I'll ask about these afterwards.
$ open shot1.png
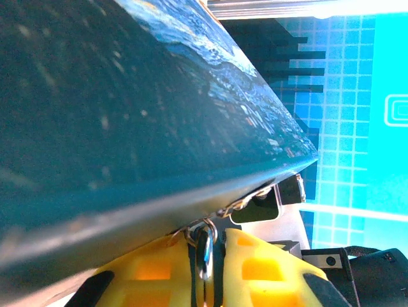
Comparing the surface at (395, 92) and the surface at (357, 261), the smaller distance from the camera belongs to the surface at (357, 261).
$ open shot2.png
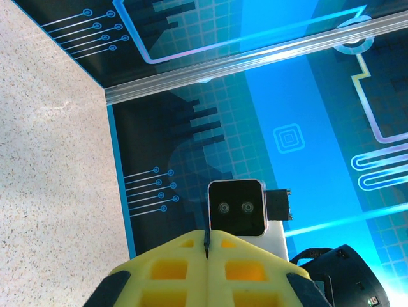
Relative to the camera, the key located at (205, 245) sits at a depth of 0.08 m.
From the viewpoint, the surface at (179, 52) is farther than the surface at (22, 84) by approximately 0.29 m.
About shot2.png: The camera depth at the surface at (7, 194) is 0.30 m.
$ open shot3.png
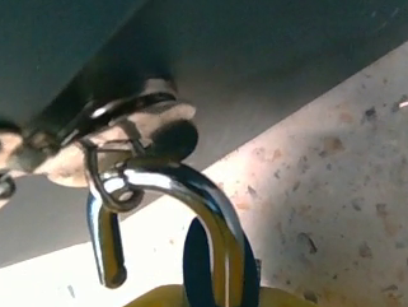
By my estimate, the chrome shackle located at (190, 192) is 0.07 m from the camera.
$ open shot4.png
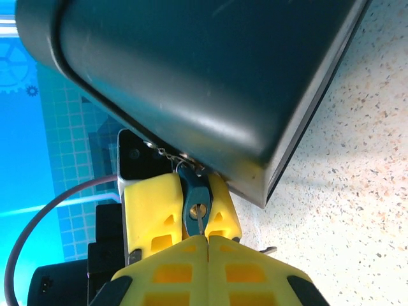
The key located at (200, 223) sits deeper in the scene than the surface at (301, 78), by 0.05 m.
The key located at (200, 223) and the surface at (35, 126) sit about 0.75 m from each other.
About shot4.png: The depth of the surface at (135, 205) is 0.12 m.
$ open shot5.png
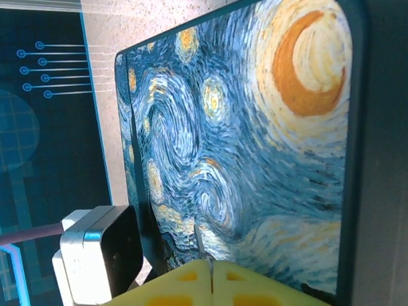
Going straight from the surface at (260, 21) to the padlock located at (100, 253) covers 0.13 m.
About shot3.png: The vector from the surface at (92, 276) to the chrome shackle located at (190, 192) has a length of 0.08 m.
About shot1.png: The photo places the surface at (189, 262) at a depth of 0.07 m.
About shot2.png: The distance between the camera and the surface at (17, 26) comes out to 0.40 m.
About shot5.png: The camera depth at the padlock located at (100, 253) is 0.15 m.
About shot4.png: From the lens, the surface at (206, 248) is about 0.08 m away.
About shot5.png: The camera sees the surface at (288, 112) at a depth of 0.07 m.
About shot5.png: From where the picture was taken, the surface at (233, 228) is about 0.10 m away.
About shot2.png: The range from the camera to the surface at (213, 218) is 0.19 m.
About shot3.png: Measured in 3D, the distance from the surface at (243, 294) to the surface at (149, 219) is 0.05 m.
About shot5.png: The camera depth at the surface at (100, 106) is 0.65 m.
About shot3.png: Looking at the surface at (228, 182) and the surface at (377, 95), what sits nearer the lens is the surface at (377, 95).
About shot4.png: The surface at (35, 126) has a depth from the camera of 0.69 m.
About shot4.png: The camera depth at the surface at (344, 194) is 0.22 m.
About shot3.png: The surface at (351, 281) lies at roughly 0.09 m from the camera.
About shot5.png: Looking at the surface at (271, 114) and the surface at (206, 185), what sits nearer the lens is the surface at (271, 114).
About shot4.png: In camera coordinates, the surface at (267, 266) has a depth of 0.07 m.
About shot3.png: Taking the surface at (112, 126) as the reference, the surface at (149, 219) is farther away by 0.06 m.
